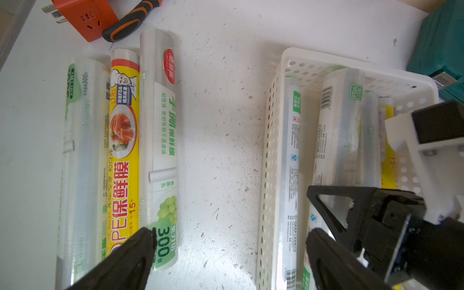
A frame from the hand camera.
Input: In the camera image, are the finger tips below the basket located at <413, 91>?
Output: yes
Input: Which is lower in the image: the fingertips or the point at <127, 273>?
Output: the point at <127, 273>
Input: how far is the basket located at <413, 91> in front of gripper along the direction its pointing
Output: 21.4 cm
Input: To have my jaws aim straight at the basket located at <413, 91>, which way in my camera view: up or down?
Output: up
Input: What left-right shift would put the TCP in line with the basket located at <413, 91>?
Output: 30.3 cm right
